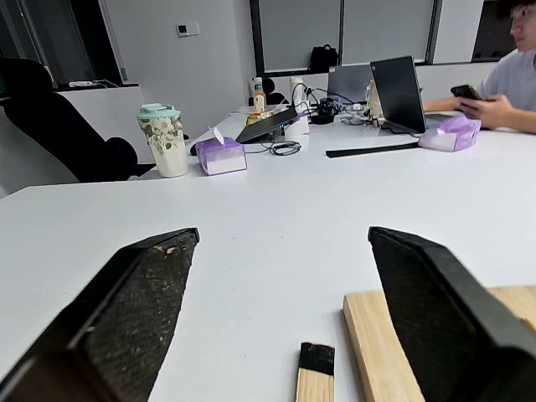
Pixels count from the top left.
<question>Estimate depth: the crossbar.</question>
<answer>~0.179 m</answer>
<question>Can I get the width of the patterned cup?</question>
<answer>~0.072 m</answer>
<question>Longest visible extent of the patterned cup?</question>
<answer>~0.146 m</answer>
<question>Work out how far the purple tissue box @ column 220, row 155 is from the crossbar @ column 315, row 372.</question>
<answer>~0.466 m</answer>
